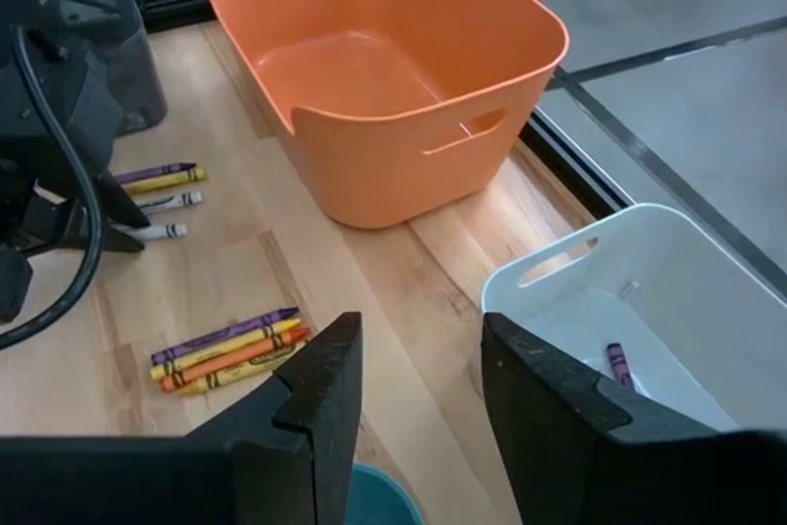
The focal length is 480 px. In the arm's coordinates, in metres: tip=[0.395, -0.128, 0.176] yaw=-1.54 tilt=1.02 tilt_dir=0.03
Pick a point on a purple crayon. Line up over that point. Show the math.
Purple crayon: at (617, 362)
Going straight down, the gripper lands at: (404, 505)
Offset right in the picture ≈ 0.131 m
Offset up in the picture ≈ 0.078 m
Picture right, in the arm's axes = (cos(yaw), sin(yaw)) = (cos(-1.54), sin(-1.54)) = (0.031, -1.000)
Picture up, in the arm's axes = (-sin(yaw), cos(yaw)) = (1.000, 0.031)
Move = offset right * picture right + offset up * picture up = 0.131 * (0.031, -1.000) + 0.078 * (1.000, 0.031) = (0.082, -0.129) m
Goal = tip + move = (0.395, -0.128) + (0.082, -0.129) = (0.477, -0.257) m
Distance to move = sqrt(0.082^2 + (-0.129)^2) = 0.153 m
Already lined up (within 0.02 m)? 0.153 >= 0.02, so no
